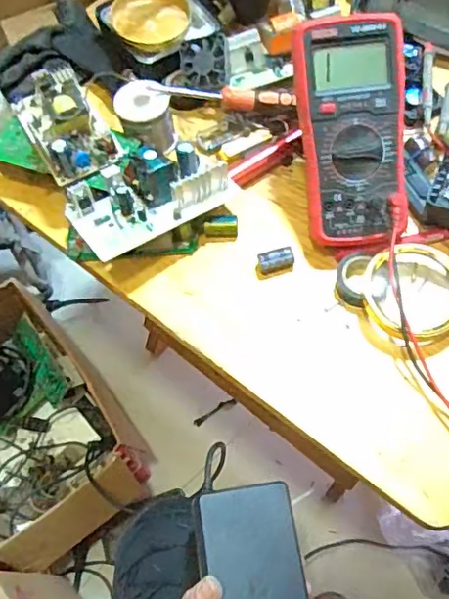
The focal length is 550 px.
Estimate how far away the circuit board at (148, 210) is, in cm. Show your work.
Endpoints: (69, 245), (226, 165)
True span ≈ 16.3 cm
Apparent span = √((226 - 69)² + (245 - 165)²) = 176 px
Depth = focal length · true span / apparent span = 550 · 16.3 / 176 = 50.9 cm
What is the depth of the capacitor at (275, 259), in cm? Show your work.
Endpoints: (256, 266), (294, 256)
True span ≈ 3.7 cm
Apparent span = √((294 - 256)² + (266 - 256)²) = 39 px
Depth = focal length · true span / apparent span = 550 · 3.7 / 39 = 52.2 cm
